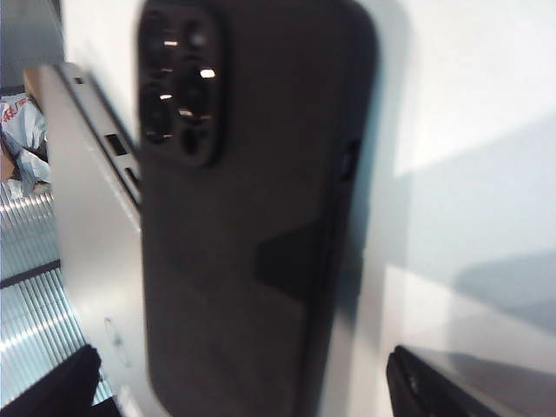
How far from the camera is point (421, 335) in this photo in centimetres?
9.5

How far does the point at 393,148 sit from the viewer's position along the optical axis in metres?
0.085

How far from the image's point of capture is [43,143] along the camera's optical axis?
1.317m

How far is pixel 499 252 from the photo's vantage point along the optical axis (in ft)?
0.243

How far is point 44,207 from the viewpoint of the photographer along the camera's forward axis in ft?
6.691

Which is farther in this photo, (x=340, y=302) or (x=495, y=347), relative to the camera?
(x=340, y=302)

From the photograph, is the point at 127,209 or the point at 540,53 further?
the point at 127,209

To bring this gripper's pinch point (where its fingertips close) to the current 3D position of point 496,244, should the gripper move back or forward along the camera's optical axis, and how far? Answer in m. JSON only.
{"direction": "back", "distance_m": 0.022}

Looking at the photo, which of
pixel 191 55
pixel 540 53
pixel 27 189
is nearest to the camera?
pixel 540 53

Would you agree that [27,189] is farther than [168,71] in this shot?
Yes

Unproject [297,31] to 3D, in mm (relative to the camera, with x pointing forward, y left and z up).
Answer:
(82, -3, 36)

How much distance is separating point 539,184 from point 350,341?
2.75 inches

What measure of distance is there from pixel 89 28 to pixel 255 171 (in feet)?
0.493

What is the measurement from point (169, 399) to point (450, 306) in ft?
0.437

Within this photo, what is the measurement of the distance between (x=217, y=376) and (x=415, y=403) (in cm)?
7.2

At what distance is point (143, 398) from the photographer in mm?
284

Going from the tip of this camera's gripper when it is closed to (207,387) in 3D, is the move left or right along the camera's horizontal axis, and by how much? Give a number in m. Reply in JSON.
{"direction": "left", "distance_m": 0.019}

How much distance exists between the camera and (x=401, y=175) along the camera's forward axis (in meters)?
0.086

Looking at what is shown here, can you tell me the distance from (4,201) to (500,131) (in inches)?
92.30

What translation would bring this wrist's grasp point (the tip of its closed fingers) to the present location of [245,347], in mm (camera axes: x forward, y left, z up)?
(26, 3, -6)

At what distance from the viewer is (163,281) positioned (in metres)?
0.148

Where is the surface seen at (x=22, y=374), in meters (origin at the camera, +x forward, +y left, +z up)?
(1.865, 1.234, -0.794)

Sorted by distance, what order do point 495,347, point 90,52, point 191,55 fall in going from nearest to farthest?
point 495,347 < point 191,55 < point 90,52

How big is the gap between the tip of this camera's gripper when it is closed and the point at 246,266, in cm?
2.7

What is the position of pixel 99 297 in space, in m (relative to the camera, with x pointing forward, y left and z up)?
(0.287, 0.133, -0.065)

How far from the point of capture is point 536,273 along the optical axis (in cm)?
7.0
